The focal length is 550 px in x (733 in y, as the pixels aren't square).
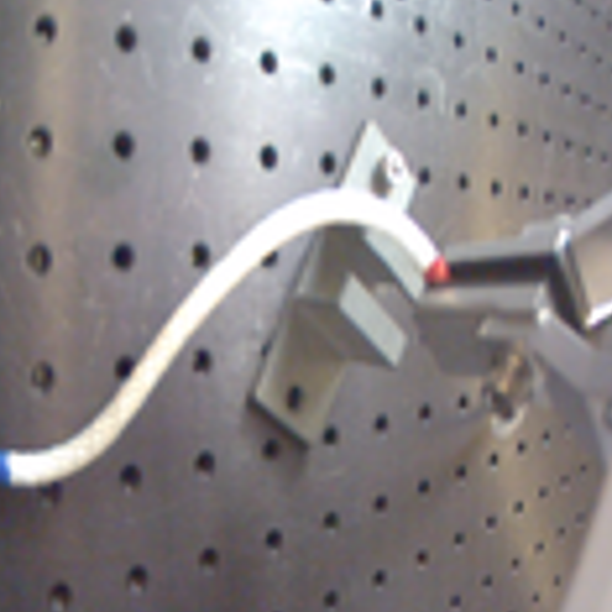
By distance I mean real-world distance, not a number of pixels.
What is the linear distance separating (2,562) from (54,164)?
0.09m

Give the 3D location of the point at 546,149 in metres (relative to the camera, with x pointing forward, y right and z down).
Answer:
(0.276, 0.131, -0.065)

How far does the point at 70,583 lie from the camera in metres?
0.14

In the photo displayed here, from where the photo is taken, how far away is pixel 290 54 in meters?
0.18

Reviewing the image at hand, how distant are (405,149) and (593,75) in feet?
0.61

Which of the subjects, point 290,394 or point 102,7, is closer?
point 102,7

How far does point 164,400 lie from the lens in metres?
0.16

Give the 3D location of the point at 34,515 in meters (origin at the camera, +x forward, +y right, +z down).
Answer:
(0.139, -0.077, 0.044)

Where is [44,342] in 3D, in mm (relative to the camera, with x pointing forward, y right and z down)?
(141, -72, 8)

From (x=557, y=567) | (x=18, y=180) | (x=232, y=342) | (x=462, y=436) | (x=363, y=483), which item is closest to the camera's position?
(x=18, y=180)

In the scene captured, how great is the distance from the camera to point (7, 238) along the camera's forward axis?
5.28 inches

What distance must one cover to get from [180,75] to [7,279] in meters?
0.07

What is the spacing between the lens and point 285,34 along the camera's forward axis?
18.2 centimetres

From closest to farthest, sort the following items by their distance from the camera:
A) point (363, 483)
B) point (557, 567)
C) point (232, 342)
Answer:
point (232, 342) → point (363, 483) → point (557, 567)

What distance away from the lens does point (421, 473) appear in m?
0.23

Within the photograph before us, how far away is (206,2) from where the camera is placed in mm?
165

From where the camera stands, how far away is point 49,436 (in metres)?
0.14

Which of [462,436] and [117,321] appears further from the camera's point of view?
[462,436]

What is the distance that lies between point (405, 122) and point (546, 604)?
0.24 meters

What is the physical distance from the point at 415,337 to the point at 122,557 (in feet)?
0.42

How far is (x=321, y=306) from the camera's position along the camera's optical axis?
0.560ft

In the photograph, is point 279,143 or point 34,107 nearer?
point 34,107

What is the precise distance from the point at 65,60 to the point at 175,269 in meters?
0.06
